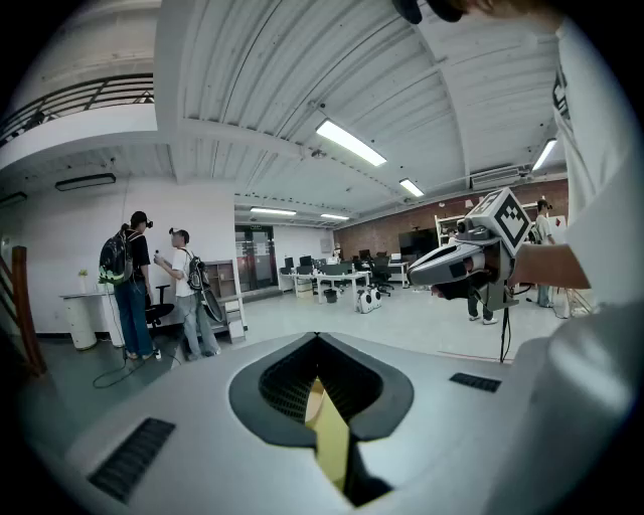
Operator: So which is further, the surface at 285,193 or the surface at 429,326?
Robot: The surface at 285,193
Operator: please estimate depth for the surface at 329,319
I need it in centimeters. No need to be exact. Write numbers in words.
Robot: Two hundred seventy-six centimetres
Operator: what depth is the surface at 430,167 at
I need it in centimeters. No need to be exact. Write numbers in words.
Robot: Two hundred fifty-seven centimetres
Operator: Which is closest to the camera between the surface at 426,350 and the surface at 453,312?
Robot: The surface at 426,350
Operator: What distance is the surface at 298,322 from the camera at, in centimeters? No need to be exact. Write numbers in words.
Robot: Two hundred seventy-seven centimetres
